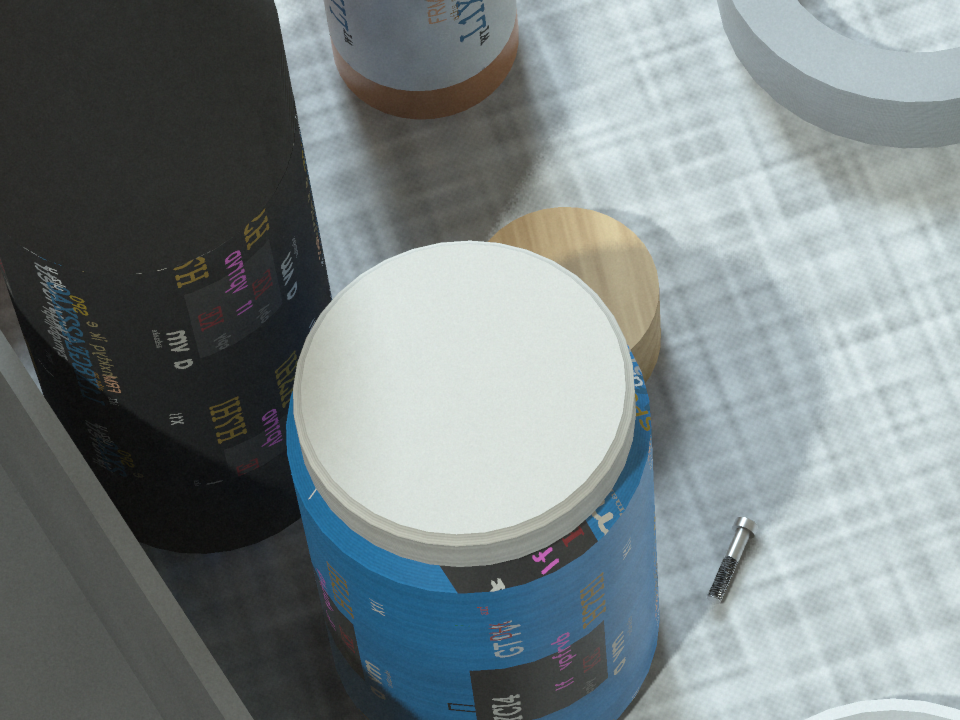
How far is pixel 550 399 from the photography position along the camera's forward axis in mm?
900

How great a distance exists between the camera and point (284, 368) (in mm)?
972

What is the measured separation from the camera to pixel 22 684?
1.019 m

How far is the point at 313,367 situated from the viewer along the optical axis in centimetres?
90.7

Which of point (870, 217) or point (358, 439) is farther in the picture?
point (870, 217)

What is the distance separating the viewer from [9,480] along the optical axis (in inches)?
41.16

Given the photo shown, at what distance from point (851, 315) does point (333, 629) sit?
0.175 meters

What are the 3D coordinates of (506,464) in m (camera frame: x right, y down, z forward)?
(0.006, 0.023, 0.893)

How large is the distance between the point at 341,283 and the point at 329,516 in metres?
0.171

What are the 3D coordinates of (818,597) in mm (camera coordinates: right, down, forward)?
(86, 60, 1020)

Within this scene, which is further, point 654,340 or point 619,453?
point 654,340

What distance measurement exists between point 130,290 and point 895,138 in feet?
0.839

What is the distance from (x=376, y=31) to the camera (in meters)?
1.056

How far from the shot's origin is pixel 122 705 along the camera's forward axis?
101.4cm

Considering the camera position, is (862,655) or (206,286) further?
(862,655)

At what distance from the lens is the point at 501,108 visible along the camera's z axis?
1092 mm

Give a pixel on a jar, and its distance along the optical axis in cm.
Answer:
[477,490], 89.1 cm

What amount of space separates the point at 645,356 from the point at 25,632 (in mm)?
174
